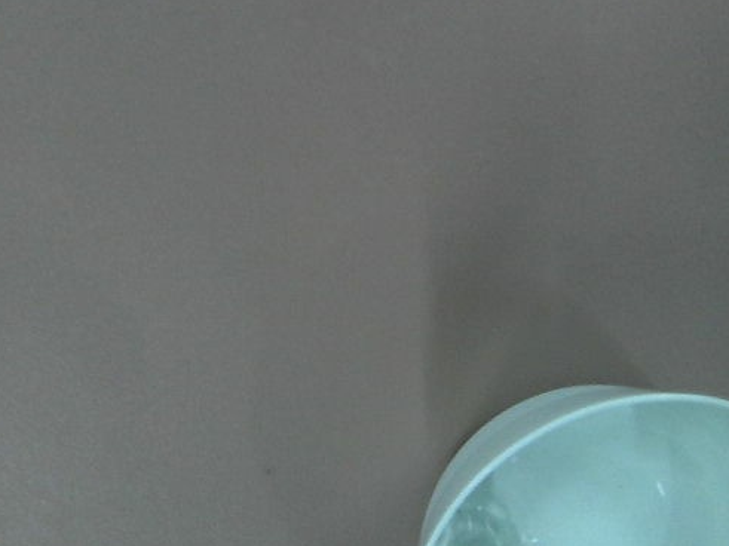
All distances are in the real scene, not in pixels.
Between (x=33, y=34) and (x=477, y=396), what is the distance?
18.0 centimetres

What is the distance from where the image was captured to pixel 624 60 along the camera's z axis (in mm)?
223

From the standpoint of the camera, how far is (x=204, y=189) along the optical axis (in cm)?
21.7

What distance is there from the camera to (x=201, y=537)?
228mm

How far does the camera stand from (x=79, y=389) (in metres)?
0.220

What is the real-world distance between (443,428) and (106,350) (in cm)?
11.1

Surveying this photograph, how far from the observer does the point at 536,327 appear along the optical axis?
22.9 cm

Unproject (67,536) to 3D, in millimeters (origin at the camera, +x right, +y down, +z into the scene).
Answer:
(-95, 84, 224)

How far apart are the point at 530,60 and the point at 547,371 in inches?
4.06

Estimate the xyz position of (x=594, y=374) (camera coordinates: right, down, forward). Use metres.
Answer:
(0.078, 0.034, 0.232)

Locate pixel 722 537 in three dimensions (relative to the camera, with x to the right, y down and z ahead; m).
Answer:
(0.115, 0.085, 0.220)

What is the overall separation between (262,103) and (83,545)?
152 millimetres

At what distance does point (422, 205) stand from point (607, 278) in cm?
6.7

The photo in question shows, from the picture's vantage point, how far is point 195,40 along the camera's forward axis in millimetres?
213

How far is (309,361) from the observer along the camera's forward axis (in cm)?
22.4

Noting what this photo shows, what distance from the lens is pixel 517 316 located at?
0.228m

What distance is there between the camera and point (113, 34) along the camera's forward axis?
0.695 feet

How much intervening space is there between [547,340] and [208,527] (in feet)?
0.416
